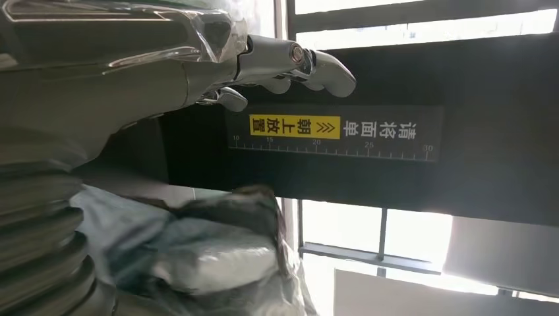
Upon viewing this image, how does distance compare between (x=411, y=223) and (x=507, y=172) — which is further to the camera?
(x=411, y=223)

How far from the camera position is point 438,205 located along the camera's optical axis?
0.835 feet

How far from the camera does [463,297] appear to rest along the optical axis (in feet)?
5.986

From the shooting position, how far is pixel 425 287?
1.918m

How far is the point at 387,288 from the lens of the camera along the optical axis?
6.690 feet

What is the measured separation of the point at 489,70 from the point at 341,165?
13.8 centimetres

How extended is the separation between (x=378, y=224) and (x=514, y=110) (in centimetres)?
217.6

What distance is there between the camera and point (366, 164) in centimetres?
26.6

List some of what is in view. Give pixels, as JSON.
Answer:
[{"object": "crumpled package", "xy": [211, 253]}]

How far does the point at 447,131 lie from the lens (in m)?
0.234

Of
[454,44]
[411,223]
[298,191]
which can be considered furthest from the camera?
[411,223]

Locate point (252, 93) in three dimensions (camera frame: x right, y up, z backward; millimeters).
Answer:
(-28, 67, -283)

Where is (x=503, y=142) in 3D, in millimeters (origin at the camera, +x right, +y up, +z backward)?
(177, 14, -222)

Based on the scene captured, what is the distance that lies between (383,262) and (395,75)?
2281 millimetres

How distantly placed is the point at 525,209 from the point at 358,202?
0.134 m

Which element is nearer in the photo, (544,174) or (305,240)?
(544,174)

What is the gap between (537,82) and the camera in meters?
0.204

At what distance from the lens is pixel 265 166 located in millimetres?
303
